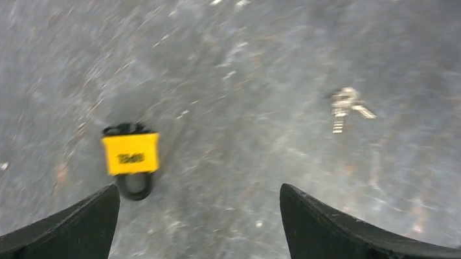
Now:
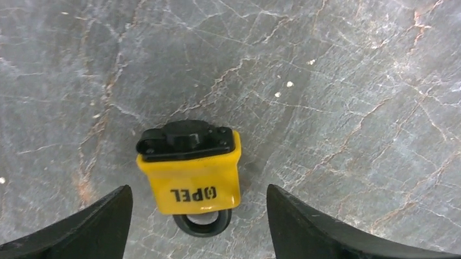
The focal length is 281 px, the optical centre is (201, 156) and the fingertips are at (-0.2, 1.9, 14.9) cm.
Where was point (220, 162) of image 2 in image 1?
[147, 138]
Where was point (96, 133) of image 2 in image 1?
[78, 135]
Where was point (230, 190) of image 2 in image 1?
[152, 157]
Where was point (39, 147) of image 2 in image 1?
[40, 143]
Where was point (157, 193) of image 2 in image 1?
[109, 157]
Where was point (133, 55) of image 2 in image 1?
[108, 94]
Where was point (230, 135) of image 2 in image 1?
[154, 132]
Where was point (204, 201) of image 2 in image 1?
[136, 163]
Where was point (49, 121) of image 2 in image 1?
[52, 126]
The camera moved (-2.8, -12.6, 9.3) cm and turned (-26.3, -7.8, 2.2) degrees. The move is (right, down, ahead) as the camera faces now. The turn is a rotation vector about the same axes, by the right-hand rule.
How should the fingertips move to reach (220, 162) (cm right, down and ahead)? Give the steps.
In image 1: (147, 138)
Lens distortion: small
Without the rotation = (147, 138) rotated by (26.3, 7.8, -2.2) degrees = (178, -3)
Disparity in y = -3 − 162 = -165 px
Pixels from centre = -3 − 156 = -159 px
Depth = (focal length × move down − pixels from centre × move ahead) ÷ disparity = (281 × (-12.6) − (-159) × 9.3) ÷ (-165) = (-3540.6 − (-1478.7)) ÷ (-165) = -2061.9 ÷ (-165) = 12.5 cm
Right of the camera = (x − centre x) × depth ÷ focal length = (220 − 201) × 12.5 ÷ 281 = 0.8 cm
Down from the camera = (y − centre y) × depth ÷ focal length = (162 − 156) × 12.5 ÷ 281 = 0.3 cm
From the fingertips = (right, down, depth) − fingertips = (0.8, 0.3, 12.5) − (-0.2, 1.9, 14.9) = (1.0, -1.6, -2.4) cm
Between the fingers? no
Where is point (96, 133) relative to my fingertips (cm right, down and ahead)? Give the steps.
In image 1: (78, 135)
Lens distortion: small
Without the rotation = (78, 135) rotated by (26.3, 7.8, -2.2) degrees = (104, 0)
Disparity in y = 0 − 133 = -133 px
Pixels from centre = 0 − 156 = -156 px
Depth = (focal length × move down − pixels from centre × move ahead) ÷ disparity = (281 × (-12.6) − (-156) × 9.3) ÷ (-133) = (-3540.6 − (-1450.8)) ÷ (-133) = -2089.8 ÷ (-133) = 15.7 cm
Right of the camera = (x − centre x) × depth ÷ focal length = (96 − 201) × 15.7 ÷ 281 = -5.9 cm
Down from the camera = (y − centre y) × depth ÷ focal length = (133 − 156) × 15.7 ÷ 281 = -1.3 cm
From the fingertips = (right, down, depth) − fingertips = (-5.9, -1.3, 15.7) − (-0.2, 1.9, 14.9) = (-5.7, -3.2, 0.8) cm
Between the fingers? no
